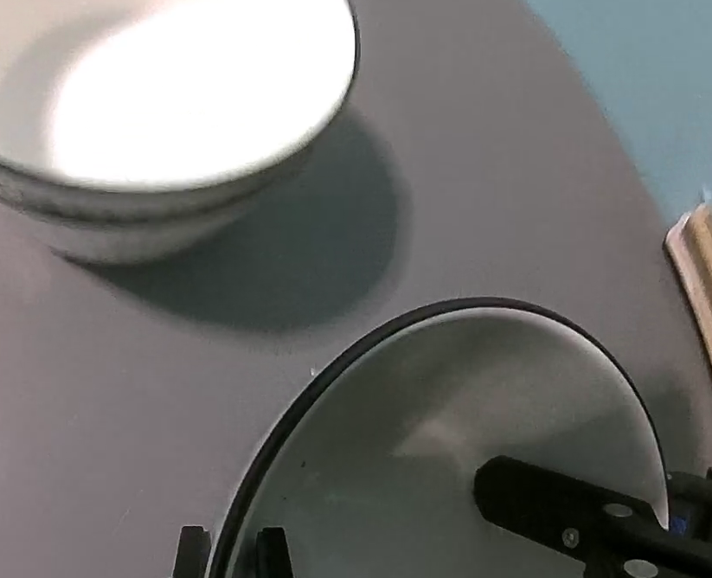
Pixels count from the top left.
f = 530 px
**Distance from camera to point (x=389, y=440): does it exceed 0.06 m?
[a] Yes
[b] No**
[a] Yes

